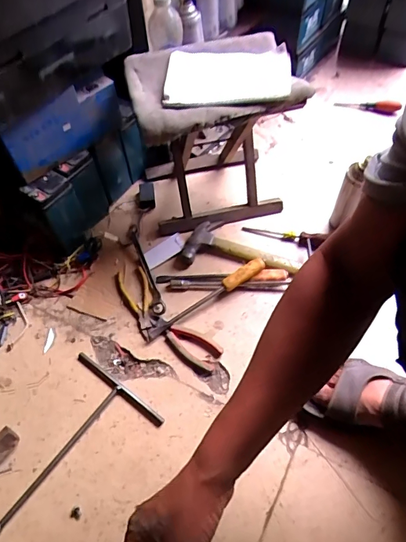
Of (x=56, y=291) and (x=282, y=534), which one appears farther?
(x=56, y=291)

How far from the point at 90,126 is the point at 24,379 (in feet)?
1.60

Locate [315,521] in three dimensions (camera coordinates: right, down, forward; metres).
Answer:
(0.163, 0.363, 0.592)

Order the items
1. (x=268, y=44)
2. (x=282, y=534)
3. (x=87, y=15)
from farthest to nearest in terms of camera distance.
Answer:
1. (x=268, y=44)
2. (x=87, y=15)
3. (x=282, y=534)

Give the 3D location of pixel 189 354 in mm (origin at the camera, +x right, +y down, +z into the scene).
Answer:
(-24, 152, 742)

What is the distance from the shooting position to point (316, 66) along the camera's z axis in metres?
1.32

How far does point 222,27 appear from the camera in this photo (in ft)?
3.54

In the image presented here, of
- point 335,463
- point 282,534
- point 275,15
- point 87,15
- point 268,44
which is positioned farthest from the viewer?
point 275,15

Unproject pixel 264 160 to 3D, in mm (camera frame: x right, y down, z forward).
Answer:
(162, -290, 1072)

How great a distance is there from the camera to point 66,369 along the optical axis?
73.5 centimetres

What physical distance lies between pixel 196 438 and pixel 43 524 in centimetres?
25.4

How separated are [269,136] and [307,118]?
11.2 cm

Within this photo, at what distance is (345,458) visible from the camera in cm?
64.7

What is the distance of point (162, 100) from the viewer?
70.2cm

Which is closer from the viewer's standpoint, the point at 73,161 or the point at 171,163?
the point at 73,161

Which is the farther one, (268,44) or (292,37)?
(292,37)

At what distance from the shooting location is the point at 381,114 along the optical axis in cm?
117.9

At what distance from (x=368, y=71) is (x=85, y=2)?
96.8 centimetres

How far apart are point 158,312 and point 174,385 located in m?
0.14

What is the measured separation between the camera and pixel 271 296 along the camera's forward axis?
80.7 centimetres

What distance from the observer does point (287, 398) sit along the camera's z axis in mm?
410

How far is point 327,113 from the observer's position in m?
1.18

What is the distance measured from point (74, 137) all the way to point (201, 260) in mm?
339
